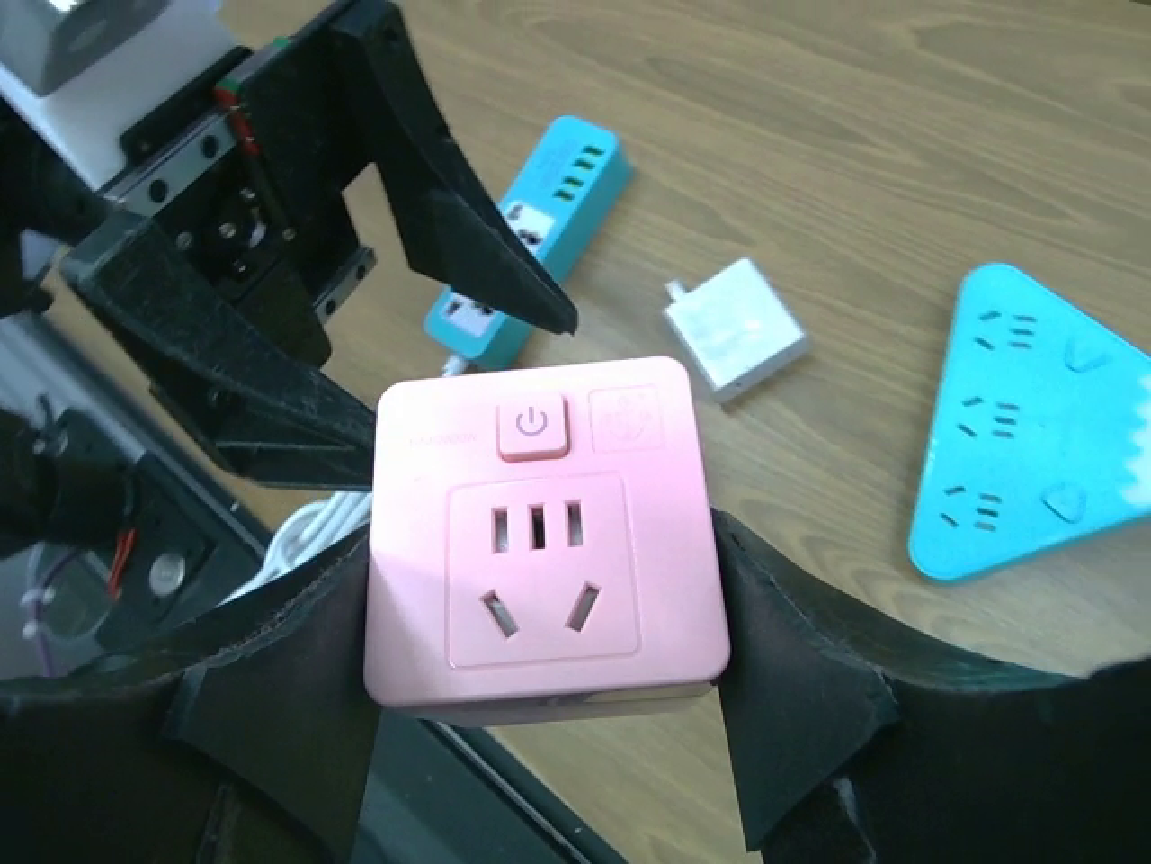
If a sensor reports each object's distance from the lens in meters, which reading would be lower, the pink square plastic plug-in adapter or the teal triangular plastic power strip?
1: the pink square plastic plug-in adapter
2: the teal triangular plastic power strip
1
Which half of the photo should I crop off to remove the teal triangular plastic power strip, right or left?
1: left
2: right
2
Which way does the teal triangular plastic power strip slide in the picture if it's pulled toward the pink square plastic plug-in adapter, right or left?
1: right
2: left
2
If a depth cutoff kept only the closer of the small button at (533,422) and the teal triangular plastic power strip, would the small button at (533,422) be kept?
1: yes
2: no
1
